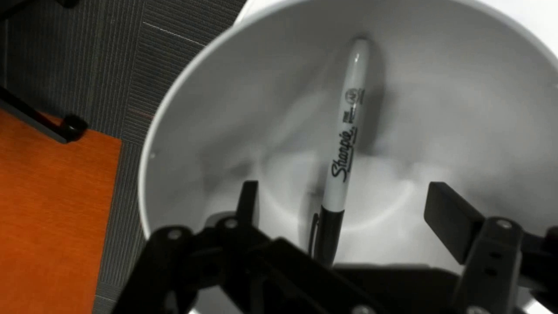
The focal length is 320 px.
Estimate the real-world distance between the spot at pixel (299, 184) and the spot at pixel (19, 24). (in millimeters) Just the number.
1023
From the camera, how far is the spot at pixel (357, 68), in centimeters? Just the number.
14.6
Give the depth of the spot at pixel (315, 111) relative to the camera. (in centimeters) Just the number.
17.2
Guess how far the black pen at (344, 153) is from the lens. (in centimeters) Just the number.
15.9
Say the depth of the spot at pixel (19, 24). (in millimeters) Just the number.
841
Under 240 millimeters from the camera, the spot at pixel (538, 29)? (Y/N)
Y
